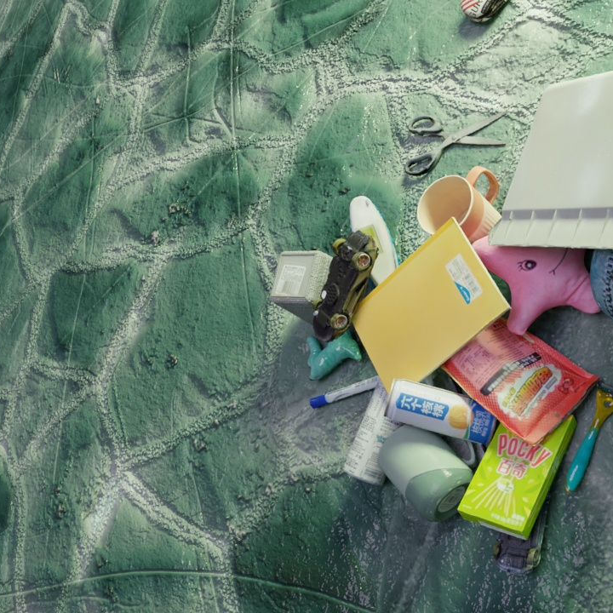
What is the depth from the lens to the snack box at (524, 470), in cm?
91.1
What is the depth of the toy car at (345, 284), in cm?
104.7
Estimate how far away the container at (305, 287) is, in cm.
113.6
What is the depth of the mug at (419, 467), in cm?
97.4
